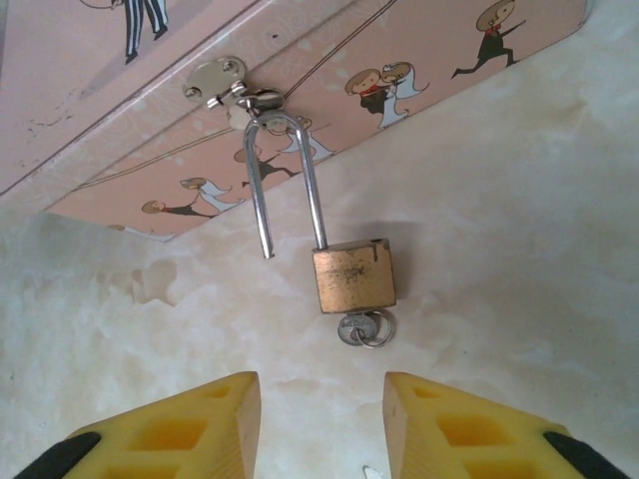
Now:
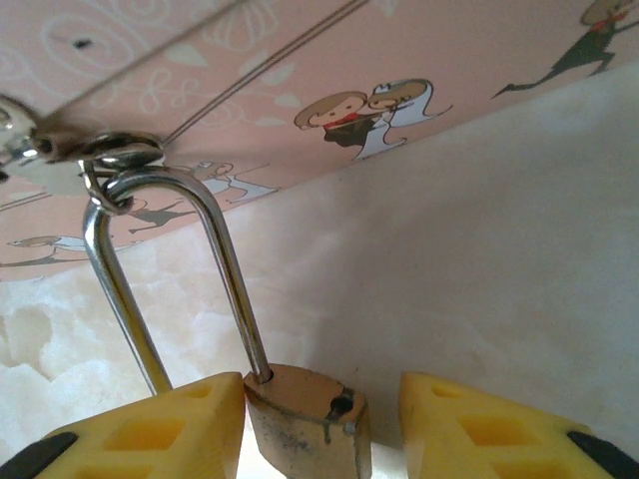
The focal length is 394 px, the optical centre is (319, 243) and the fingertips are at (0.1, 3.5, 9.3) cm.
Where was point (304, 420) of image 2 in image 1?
[361, 248]
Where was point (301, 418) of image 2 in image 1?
[359, 248]
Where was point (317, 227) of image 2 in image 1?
[357, 174]
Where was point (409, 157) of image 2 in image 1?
[410, 127]
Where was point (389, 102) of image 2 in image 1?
[392, 77]
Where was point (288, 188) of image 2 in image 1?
[339, 152]
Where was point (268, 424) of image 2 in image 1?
[334, 270]
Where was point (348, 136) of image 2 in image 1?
[374, 103]
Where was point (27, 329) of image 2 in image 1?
[158, 275]
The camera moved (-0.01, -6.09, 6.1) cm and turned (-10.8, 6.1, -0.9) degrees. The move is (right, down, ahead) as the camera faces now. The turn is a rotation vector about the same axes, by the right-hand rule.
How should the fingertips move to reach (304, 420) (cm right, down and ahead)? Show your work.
In image 1: (361, 248)
Lens distortion: small
Corrected for the turn = (361, 248) rotated by (10.8, -6.1, 0.9) degrees = (320, 173)
Shift in y = 173 − 420 = -247 px
Pixels from centre = 173 − 243 = -70 px
Depth = (focal length × move down − pixels from centre × move ahead) / shift = (394 × (-6.09) − (-70) × 6.1) / (-247) = (-2399.46 − (-427)) / (-247) = -1972.46 / (-247) = 8.0 cm
Right of the camera = (x − centre x) × depth / focal length = (304 − 319) × 8.0 / 394 = -0.3 cm
Down from the camera = (y − centre y) × depth / focal length = (420 − 243) × 8.0 / 394 = 3.6 cm
From the fingertips = (right, down, depth) − fingertips = (-0.3, 3.6, 8.0) − (0.1, 3.5, 9.3) = (-0.4, 0.1, -1.3) cm
Between the fingers? yes
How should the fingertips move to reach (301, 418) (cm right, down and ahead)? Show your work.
In image 1: (359, 248)
Lens distortion: small
Corrected for the turn = (359, 248) rotated by (10.8, -6.1, 0.9) degrees = (318, 173)
Shift in y = 173 − 418 = -245 px
Pixels from centre = 173 − 243 = -70 px
Depth = (focal length × move down − pixels from centre × move ahead) / shift = (394 × (-6.09) − (-70) × 6.1) / (-245) = (-2399.46 − (-427)) / (-245) = -1972.46 / (-245) = 8.1 cm
Right of the camera = (x − centre x) × depth / focal length = (301 − 319) × 8.1 / 394 = -0.4 cm
Down from the camera = (y − centre y) × depth / focal length = (418 − 243) × 8.1 / 394 = 3.6 cm
From the fingertips = (right, down, depth) − fingertips = (-0.4, 3.6, 8.1) − (0.1, 3.5, 9.3) = (-0.5, 0.1, -1.2) cm
Between the fingers? yes
